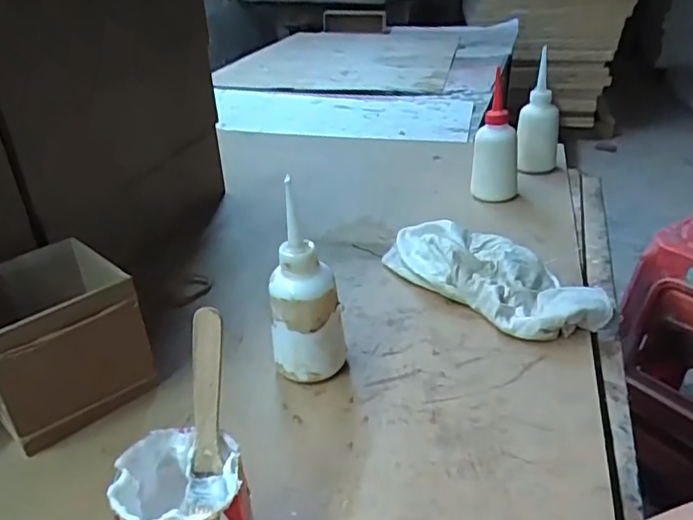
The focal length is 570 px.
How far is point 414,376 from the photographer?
1.597 feet

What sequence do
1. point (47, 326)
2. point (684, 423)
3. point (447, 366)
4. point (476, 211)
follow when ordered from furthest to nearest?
1. point (684, 423)
2. point (476, 211)
3. point (447, 366)
4. point (47, 326)

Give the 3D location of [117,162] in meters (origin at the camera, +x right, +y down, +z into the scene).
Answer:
(-0.247, -0.105, 0.615)

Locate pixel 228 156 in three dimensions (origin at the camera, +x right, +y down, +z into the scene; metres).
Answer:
(-0.183, -0.161, 0.887)

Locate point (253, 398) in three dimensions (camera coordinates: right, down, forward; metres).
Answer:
(-0.075, 0.112, 0.461)

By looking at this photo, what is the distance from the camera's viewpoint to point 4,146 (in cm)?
50.4

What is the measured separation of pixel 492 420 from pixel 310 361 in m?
0.151

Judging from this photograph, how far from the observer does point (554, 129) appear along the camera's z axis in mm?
911

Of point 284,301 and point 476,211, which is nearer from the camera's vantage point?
point 284,301

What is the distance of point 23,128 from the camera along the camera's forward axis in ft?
1.697

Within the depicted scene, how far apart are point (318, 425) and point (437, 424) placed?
9.2 cm

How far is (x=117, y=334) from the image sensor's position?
447 millimetres

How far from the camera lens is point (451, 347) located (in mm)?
518

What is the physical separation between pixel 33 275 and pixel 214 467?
0.270 meters

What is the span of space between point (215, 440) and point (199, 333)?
64mm

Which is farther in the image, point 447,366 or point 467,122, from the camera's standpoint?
point 467,122

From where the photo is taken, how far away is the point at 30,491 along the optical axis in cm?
40.0

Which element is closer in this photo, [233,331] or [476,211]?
[233,331]

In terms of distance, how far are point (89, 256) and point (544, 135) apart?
0.692 m

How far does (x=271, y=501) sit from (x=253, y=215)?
0.503 meters

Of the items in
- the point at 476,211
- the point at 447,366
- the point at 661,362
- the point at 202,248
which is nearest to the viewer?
the point at 447,366

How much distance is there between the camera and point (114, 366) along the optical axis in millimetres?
452

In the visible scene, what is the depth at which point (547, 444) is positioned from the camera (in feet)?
1.352
